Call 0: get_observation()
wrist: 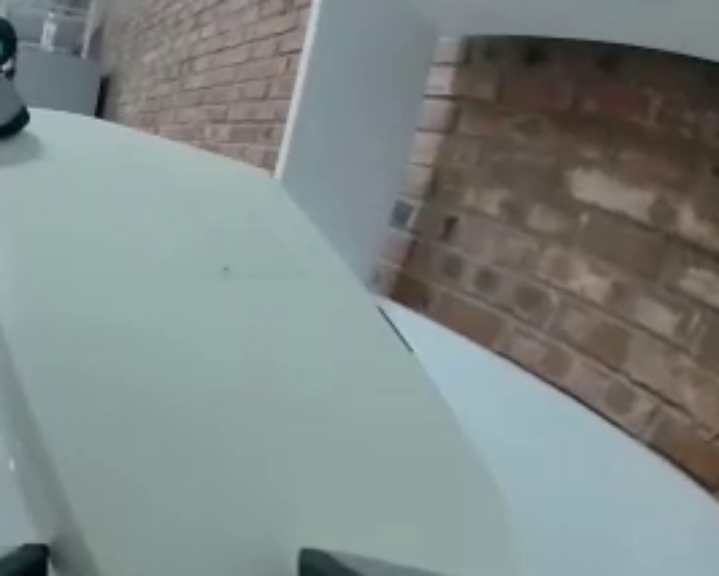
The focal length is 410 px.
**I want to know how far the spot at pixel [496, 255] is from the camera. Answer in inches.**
25.7 inches

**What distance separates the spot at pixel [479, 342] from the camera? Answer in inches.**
25.9 inches

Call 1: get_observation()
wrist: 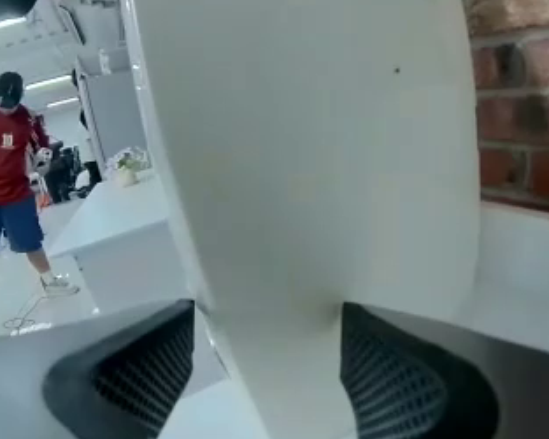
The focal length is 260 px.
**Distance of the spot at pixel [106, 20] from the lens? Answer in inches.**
87.9 inches

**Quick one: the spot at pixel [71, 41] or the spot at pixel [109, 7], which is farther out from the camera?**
the spot at pixel [71, 41]

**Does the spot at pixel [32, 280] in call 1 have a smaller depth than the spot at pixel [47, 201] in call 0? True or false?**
false

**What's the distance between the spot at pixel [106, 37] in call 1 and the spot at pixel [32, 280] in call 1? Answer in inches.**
123.0 inches

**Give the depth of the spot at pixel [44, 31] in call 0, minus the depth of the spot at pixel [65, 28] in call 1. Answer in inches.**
-33.0 inches

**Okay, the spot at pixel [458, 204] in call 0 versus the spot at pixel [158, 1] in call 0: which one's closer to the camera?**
the spot at pixel [458, 204] in call 0

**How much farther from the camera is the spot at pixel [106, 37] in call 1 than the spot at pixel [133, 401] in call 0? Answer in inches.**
101.5 inches

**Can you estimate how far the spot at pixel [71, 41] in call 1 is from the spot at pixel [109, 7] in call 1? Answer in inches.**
57.9 inches

